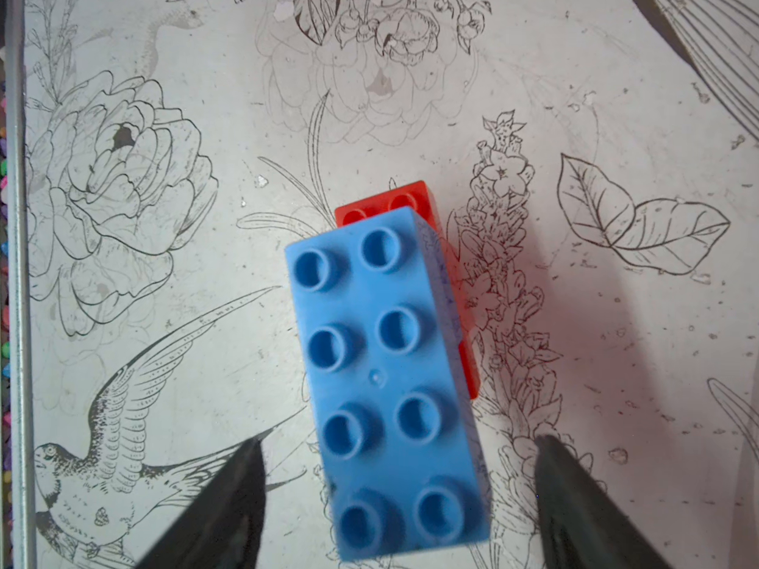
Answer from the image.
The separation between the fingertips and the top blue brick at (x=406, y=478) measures 0.5in.
